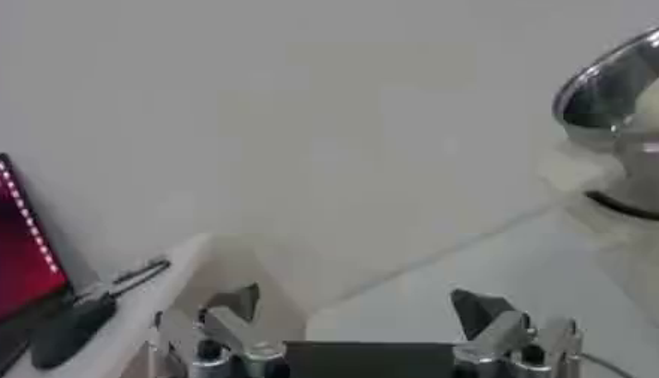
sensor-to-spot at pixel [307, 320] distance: 31.9 in
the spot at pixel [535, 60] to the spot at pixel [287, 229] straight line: 16.9 in
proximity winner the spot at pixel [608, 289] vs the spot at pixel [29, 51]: the spot at pixel [608, 289]
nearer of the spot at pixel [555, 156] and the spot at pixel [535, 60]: the spot at pixel [555, 156]
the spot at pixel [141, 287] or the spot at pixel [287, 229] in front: the spot at pixel [141, 287]
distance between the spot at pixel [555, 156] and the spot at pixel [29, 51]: 28.6 in
